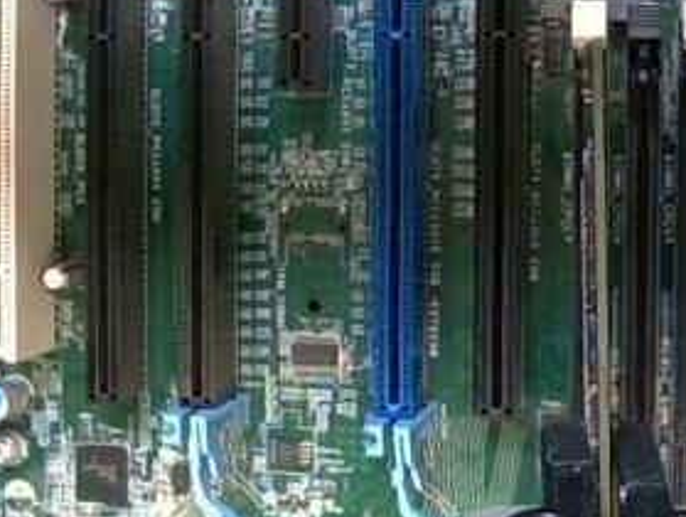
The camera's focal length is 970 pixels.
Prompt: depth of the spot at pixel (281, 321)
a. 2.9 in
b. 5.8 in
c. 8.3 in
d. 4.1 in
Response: c

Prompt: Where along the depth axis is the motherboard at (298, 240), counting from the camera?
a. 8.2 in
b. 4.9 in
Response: a

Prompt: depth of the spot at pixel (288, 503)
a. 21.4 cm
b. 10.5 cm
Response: a

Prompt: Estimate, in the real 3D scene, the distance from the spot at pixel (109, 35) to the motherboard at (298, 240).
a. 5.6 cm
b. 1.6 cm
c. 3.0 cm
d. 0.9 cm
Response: a

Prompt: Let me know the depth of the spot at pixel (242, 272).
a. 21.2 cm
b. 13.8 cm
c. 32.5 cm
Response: a

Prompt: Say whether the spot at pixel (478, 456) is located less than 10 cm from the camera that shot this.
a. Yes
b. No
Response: b

